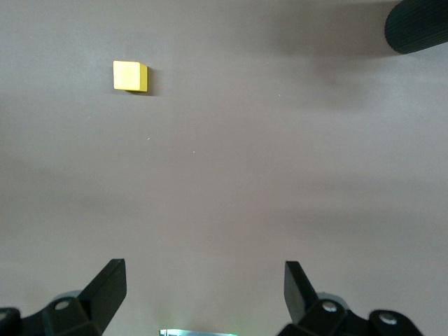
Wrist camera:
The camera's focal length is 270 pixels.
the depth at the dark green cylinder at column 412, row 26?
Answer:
43.7 cm.
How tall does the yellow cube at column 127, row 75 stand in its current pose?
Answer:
5.5 cm.
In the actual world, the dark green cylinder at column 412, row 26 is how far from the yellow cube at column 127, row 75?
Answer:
48.9 cm.
